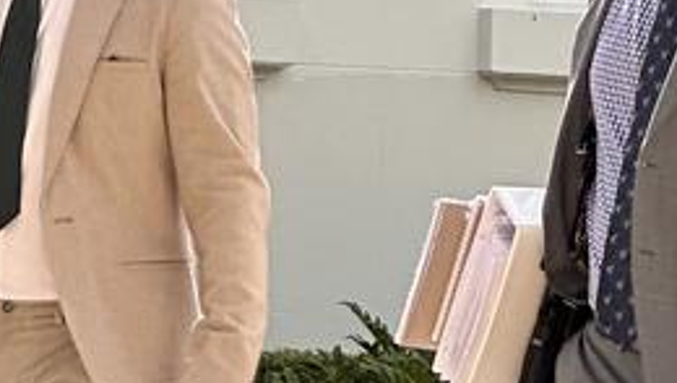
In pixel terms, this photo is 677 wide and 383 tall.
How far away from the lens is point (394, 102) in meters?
9.15

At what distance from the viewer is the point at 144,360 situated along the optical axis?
5.14 metres

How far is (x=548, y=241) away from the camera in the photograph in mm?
5076

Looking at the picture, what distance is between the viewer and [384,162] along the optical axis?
9.17m

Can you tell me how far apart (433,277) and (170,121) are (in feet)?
1.84

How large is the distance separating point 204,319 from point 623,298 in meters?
0.72

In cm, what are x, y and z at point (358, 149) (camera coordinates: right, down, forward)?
(6, -12, 912)

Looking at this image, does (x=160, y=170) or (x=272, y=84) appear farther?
(x=272, y=84)

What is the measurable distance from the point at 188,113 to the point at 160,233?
22cm

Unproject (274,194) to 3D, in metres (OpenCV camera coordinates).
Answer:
(-0.19, 0.01, 9.03)

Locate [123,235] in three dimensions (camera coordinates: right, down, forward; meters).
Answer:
(-0.36, 0.07, 5.13)

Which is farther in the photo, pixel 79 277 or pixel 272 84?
pixel 272 84

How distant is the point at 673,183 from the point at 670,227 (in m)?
0.07

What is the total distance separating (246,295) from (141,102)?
0.37m

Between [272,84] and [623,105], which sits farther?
[272,84]

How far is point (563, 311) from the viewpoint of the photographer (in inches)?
201

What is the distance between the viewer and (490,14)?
9164 millimetres

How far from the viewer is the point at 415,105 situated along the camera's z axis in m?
9.17

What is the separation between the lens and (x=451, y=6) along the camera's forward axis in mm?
9191

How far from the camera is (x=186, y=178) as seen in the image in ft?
16.9

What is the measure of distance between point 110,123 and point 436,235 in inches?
24.7
